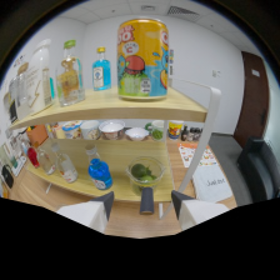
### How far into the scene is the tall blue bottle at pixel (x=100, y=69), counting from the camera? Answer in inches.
6.4 in

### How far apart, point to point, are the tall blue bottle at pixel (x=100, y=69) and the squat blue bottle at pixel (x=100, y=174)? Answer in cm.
19.1 cm

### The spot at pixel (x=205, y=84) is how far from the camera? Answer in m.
1.552 m

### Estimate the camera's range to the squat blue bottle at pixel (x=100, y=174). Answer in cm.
17.2 cm

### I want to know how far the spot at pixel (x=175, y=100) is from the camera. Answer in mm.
110 mm

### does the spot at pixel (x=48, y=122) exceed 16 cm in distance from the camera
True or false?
false

